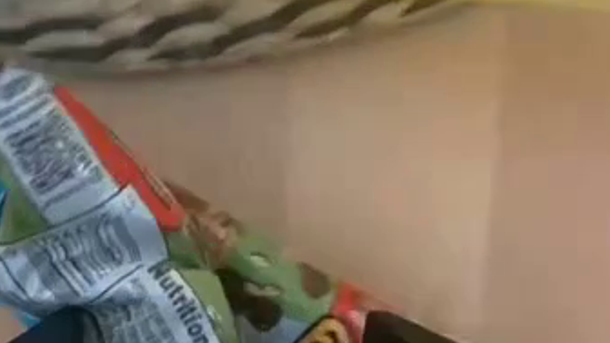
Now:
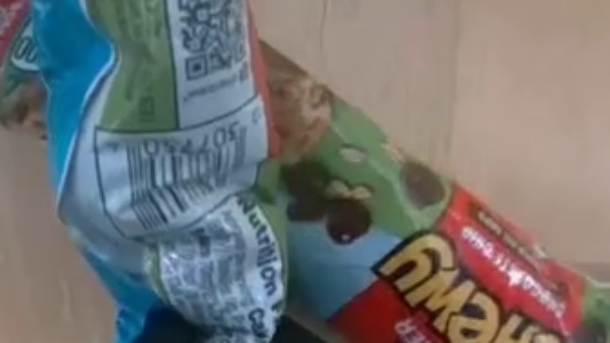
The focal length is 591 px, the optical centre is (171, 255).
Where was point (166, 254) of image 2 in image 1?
moved
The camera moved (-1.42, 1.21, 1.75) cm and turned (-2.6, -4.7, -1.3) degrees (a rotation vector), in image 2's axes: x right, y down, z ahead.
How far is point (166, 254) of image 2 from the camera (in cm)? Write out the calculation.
Match in image 1: it moved, so can't triangulate
Depth: about 8.7 cm
